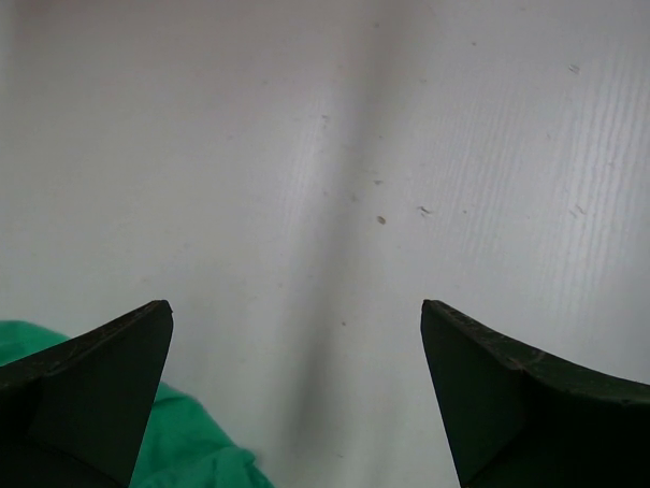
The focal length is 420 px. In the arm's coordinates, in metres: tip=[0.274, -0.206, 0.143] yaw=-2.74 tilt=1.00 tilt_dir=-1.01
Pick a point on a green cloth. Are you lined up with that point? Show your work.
Green cloth: at (190, 472)
Going straight down, the gripper lands at: (350, 305)
Offset right in the image ≈ -0.097 m
Offset up in the image ≈ -0.102 m
Image right, in the arm's axes = (cos(yaw), sin(yaw)) = (cos(-2.74), sin(-2.74)) = (-0.920, -0.391)
Image up, in the arm's axes = (-sin(yaw), cos(yaw)) = (0.391, -0.920)
Move = offset right × image right + offset up × image up = -0.097 × (-0.920, -0.391) + (-0.102) × (0.391, -0.920) = (0.049, 0.132) m
Goal = tip + move = (0.274, -0.206) + (0.049, 0.132) = (0.323, -0.074) m
Distance to move = √(0.049² + 0.132²) = 0.141 m
Lined up (within 0.02 m)? 0.141 ≥ 0.02, so no
